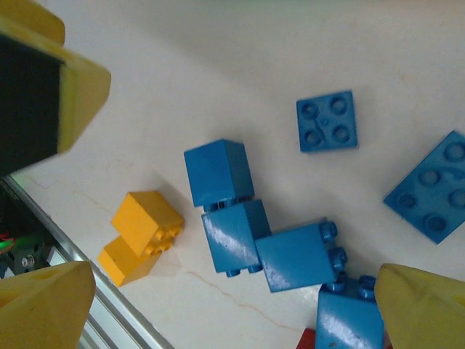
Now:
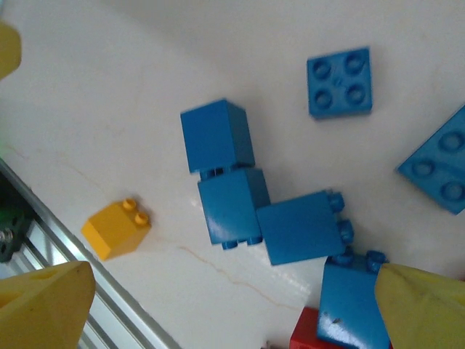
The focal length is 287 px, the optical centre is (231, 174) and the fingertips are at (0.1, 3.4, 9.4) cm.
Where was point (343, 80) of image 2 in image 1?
[329, 120]
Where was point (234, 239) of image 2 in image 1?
[236, 267]
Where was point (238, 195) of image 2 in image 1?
[238, 227]
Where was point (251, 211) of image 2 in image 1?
[251, 241]
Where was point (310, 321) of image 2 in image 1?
[310, 342]
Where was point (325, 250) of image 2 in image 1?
[319, 278]
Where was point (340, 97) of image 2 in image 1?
[327, 135]
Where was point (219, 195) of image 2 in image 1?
[221, 226]
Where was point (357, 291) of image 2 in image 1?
[350, 316]
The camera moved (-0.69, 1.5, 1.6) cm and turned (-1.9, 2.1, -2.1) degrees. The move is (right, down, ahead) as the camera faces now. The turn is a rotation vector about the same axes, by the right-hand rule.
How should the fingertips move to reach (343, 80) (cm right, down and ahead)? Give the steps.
In image 1: (329, 120)
Lens distortion: small
Corrected for the turn = (329, 120) rotated by (1.9, -2.1, 2.1) degrees = (320, 114)
Disparity in y = 114 - 80 = 34 px
Pixels from centre = 114 - 174 = -60 px
Depth = (focal length * move down - pixels from centre * move ahead) / disparity = (287 * 1.5 - (-60) * 1.6) / 34 = (430.5 - (-96)) / 34 = 526.5 / 34 = 15.5 cm
Right of the camera = (x - centre x) * depth / focal length = (343 - 231) * 15.5 / 287 = 6.0 cm
Down from the camera = (y - centre y) * depth / focal length = (80 - 174) * 15.5 / 287 = -5.1 cm
From the fingertips = (right, down, depth) - fingertips = (6.0, -5.1, 15.5) - (0.1, 3.4, 9.4) = (5.9, -8.5, 6.1) cm
Would the fingertips close on that exact spot? no
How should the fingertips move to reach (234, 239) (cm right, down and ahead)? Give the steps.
In image 1: (236, 267)
Lens distortion: small
Corrected for the turn = (236, 267) rotated by (1.9, -2.1, 2.1) degrees = (222, 257)
Disparity in y = 257 - 239 = 18 px
Pixels from centre = 257 - 174 = 83 px
Depth = (focal length * move down - pixels from centre * move ahead) / disparity = (287 * 1.5 - 83 * 1.6) / 18 = (430.5 - 132.8) / 18 = 297.7 / 18 = 16.5 cm
Right of the camera = (x - centre x) * depth / focal length = (234 - 231) * 16.5 / 287 = 0.2 cm
Down from the camera = (y - centre y) * depth / focal length = (239 - 174) * 16.5 / 287 = 3.7 cm
From the fingertips = (right, down, depth) - fingertips = (0.2, 3.7, 16.5) - (0.1, 3.4, 9.4) = (0.1, 0.3, 7.1) cm
Would the fingertips close on that exact spot? no
